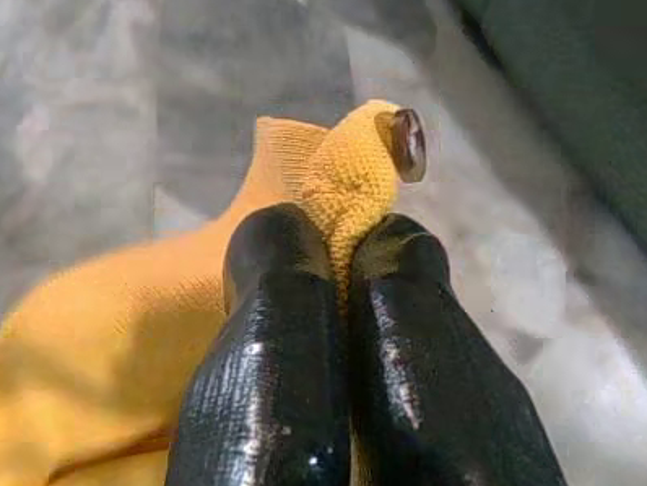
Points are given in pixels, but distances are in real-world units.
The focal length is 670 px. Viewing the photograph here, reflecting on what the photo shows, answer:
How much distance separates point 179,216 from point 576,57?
0.576 meters

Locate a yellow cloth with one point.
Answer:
(122, 356)

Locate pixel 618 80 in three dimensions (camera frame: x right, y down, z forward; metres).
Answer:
(0.383, -0.212, 0.864)

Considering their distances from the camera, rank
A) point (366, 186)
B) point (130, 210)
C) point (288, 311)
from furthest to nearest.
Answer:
point (130, 210)
point (366, 186)
point (288, 311)

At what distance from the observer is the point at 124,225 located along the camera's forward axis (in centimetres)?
81.5

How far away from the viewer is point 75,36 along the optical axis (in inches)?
36.13

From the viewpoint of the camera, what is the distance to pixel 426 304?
0.235 feet

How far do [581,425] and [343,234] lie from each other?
2.826 feet

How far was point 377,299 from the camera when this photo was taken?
7.4 centimetres

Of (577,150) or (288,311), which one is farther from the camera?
(577,150)

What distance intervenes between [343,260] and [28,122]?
86.3 centimetres

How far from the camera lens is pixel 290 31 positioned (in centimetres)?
103.3

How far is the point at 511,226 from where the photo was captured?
3.165 feet

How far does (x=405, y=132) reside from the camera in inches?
3.63

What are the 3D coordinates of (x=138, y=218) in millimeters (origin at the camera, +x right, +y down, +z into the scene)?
(-234, -31, 822)

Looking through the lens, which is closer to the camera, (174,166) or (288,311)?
(288,311)

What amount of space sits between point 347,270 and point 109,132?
84.2cm

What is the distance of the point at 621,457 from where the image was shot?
2.801 ft
